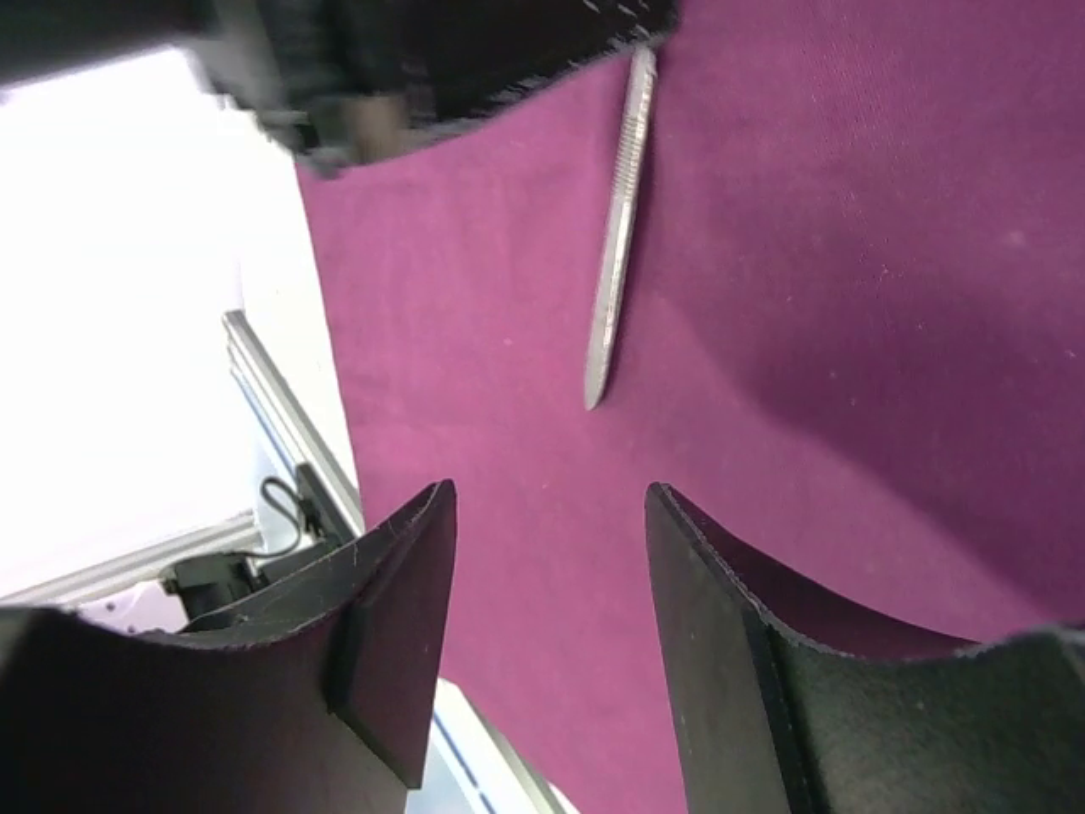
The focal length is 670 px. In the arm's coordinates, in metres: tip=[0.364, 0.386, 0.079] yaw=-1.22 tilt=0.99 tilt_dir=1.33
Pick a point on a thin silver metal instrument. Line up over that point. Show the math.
Thin silver metal instrument: pixel (641, 75)
Spot straight below the gripper: (722, 431)
Gap right in the image ≈ -0.031 m
Gap up in the image ≈ 0.089 m
Image right, in the arm's axes = (cos(yaw), sin(yaw)) = (cos(-1.22), sin(-1.22)) = (0.344, -0.939)
Image up, in the arm's axes = (-sin(yaw), cos(yaw)) = (0.939, 0.344)
Move = gap right × image right + gap up × image up = -0.031 × (0.344, -0.939) + 0.089 × (0.939, 0.344) = (0.073, 0.060) m
Goal = tip + move = (0.364, 0.386) + (0.073, 0.060) = (0.437, 0.446) m
Length of the move = √(0.073² + 0.060²) = 0.094 m
Already lined up (within 0.02 m)? 0.094 ≥ 0.02, so no
